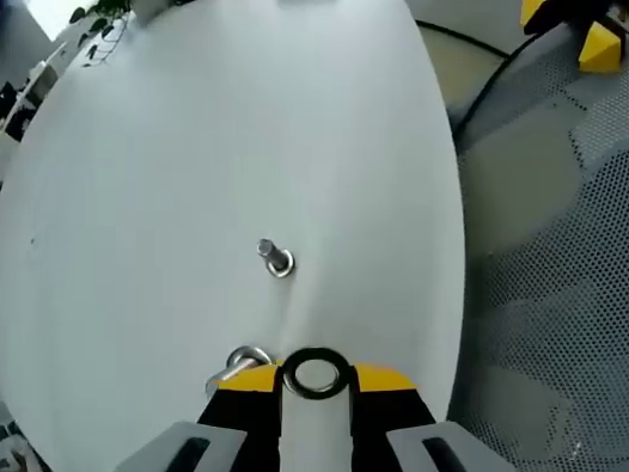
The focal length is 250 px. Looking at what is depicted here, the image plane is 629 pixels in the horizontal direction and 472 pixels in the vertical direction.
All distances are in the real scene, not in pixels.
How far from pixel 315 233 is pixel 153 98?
298 millimetres

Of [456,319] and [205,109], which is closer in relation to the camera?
[456,319]

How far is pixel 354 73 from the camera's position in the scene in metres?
0.246

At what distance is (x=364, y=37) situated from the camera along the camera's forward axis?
0.887ft

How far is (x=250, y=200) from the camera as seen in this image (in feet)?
0.681

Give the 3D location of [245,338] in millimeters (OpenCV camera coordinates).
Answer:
(-53, 78, 178)

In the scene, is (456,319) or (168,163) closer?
(456,319)

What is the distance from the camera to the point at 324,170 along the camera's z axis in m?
0.212

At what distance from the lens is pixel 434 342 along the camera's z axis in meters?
0.171

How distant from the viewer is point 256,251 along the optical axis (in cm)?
19.6

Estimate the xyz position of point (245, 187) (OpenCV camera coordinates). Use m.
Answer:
(-0.059, -0.043, 0.211)

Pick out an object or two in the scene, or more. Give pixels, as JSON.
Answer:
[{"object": "threaded stud", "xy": [275, 259]}, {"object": "washer", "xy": [315, 374]}]

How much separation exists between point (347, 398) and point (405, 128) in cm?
24.4

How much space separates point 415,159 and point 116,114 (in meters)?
0.410

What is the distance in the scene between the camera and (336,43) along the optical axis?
0.873 ft

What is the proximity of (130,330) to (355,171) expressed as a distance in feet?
0.834

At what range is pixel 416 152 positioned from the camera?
214mm

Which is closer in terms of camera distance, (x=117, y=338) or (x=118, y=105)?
(x=117, y=338)
